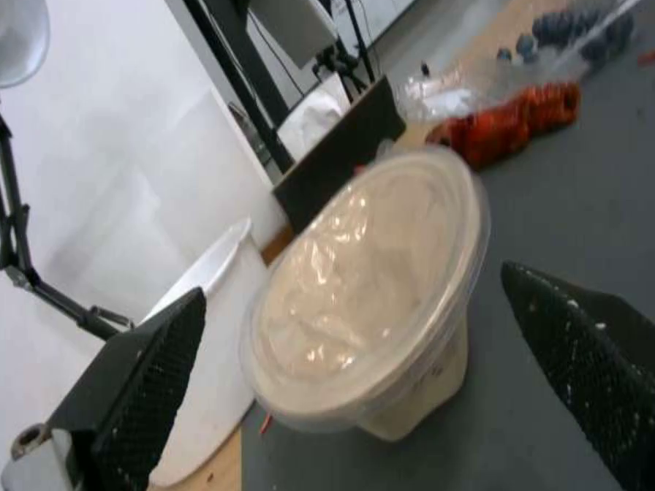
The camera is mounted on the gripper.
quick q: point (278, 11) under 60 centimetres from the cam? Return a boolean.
False
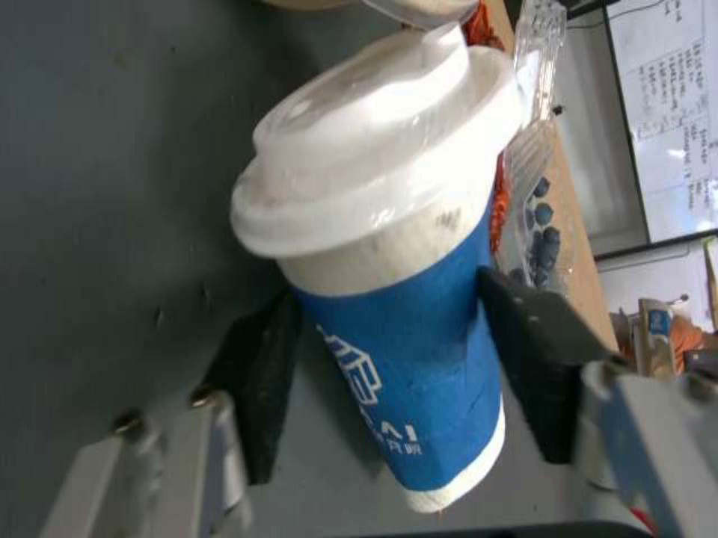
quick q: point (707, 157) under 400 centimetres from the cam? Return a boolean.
True
